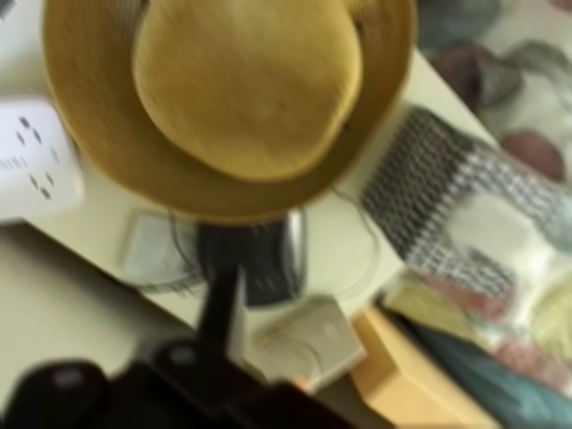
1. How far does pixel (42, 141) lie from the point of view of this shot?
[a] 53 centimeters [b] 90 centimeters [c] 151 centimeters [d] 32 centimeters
a
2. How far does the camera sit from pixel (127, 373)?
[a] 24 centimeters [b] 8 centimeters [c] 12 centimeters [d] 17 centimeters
c
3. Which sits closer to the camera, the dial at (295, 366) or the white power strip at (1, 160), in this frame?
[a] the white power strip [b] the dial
a
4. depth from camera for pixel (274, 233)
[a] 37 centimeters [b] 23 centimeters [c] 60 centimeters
c
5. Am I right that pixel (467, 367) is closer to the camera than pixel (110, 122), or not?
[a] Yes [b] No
b
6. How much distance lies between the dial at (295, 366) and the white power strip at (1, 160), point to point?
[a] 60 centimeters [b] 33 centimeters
b
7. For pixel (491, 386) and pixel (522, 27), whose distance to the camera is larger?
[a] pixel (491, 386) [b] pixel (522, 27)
b
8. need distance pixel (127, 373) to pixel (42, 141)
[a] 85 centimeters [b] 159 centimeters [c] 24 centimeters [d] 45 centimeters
d
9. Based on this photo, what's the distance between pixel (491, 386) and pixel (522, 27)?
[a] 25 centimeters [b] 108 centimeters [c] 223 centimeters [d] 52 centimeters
d
